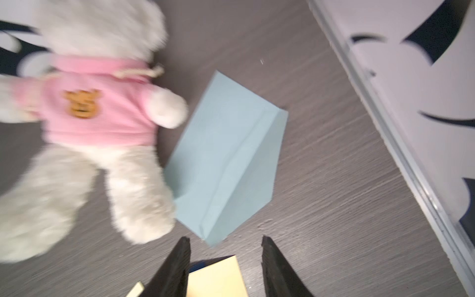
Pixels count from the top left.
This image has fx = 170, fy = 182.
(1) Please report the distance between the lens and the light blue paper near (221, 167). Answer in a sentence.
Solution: The camera is separated from the light blue paper near (221, 167) by 9.8 in.
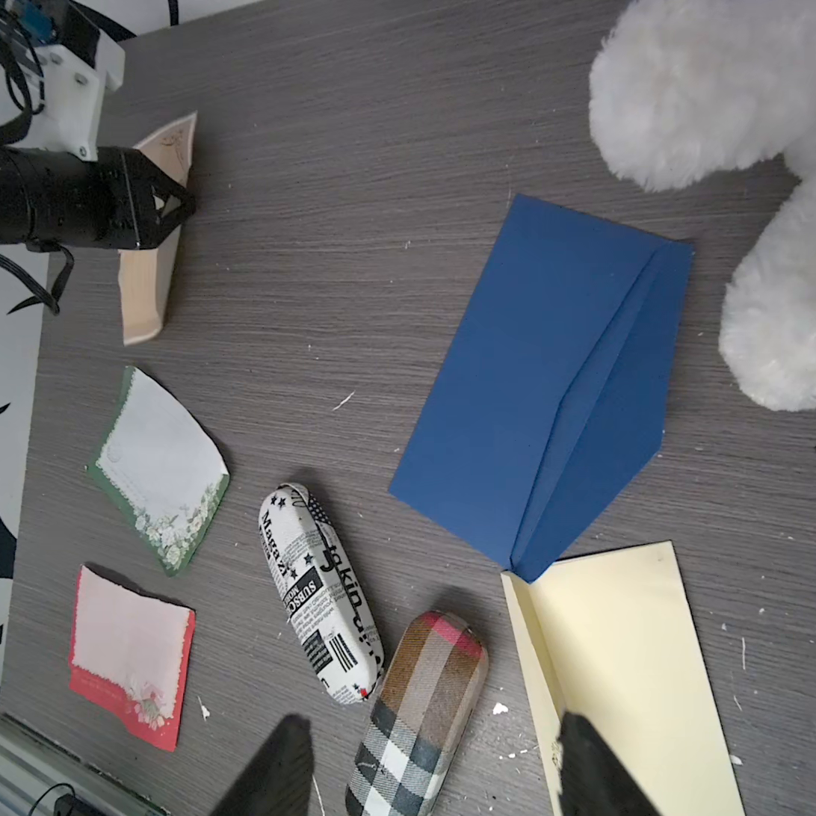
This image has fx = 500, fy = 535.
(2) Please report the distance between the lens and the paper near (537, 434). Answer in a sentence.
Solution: The camera is separated from the paper near (537, 434) by 13.3 in.
